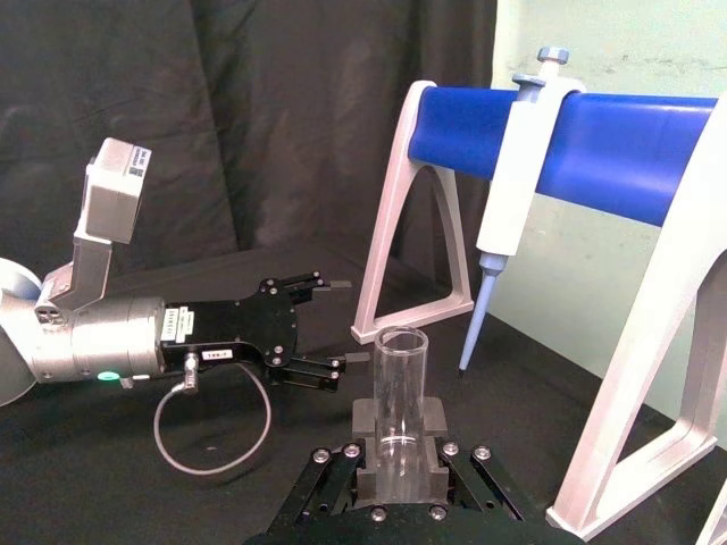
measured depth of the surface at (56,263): 64.0cm.
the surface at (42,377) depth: 29.6cm.
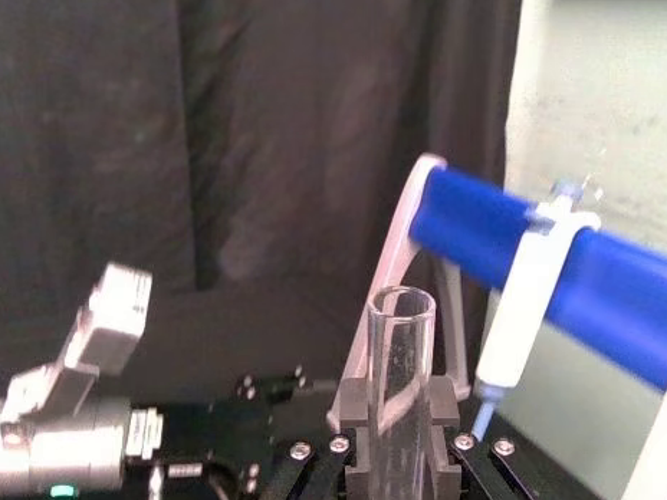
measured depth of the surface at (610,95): 74.3cm.
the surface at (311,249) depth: 88.4cm.
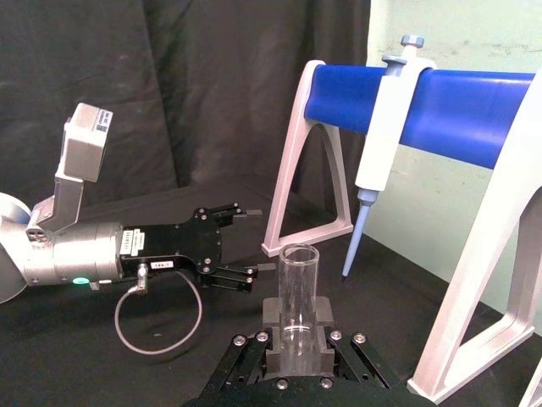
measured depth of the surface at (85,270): 30.2cm.
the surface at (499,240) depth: 23.7cm.
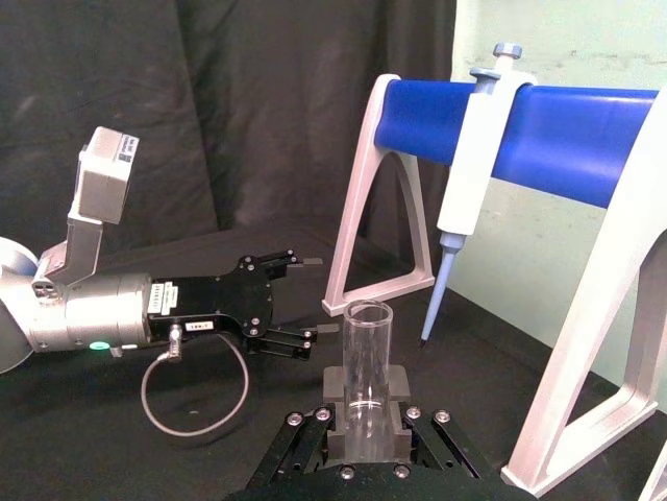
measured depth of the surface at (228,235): 74.3cm.
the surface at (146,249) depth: 69.4cm.
